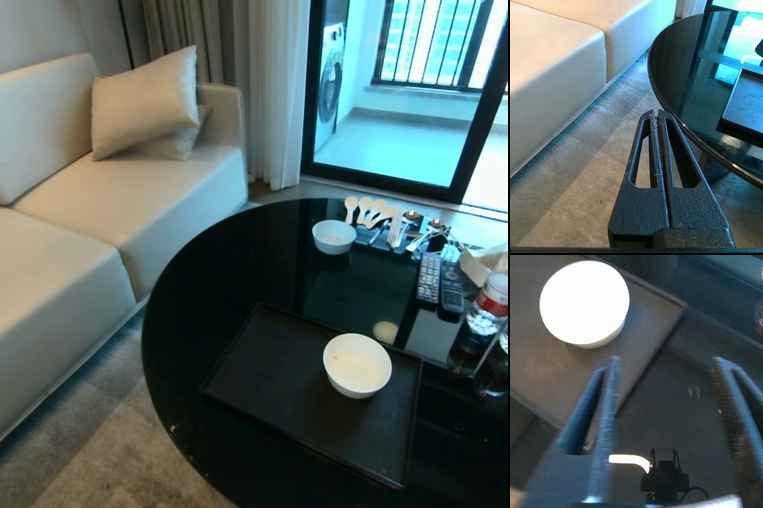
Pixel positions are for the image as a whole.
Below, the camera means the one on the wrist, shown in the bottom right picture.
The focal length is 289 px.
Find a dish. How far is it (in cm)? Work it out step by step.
Location: (584, 304)
Edges: (543, 287), (625, 318)
Apparent span = √((625 - 543)² + (318 - 287)²) = 88 px
Physical span ≈ 12.4 cm
Depth = focal length · physical span / apparent span = 289 · 12.4 / 88 = 40.7 cm
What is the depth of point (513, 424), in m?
0.397
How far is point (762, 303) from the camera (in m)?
0.427
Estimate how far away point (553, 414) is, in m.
0.392
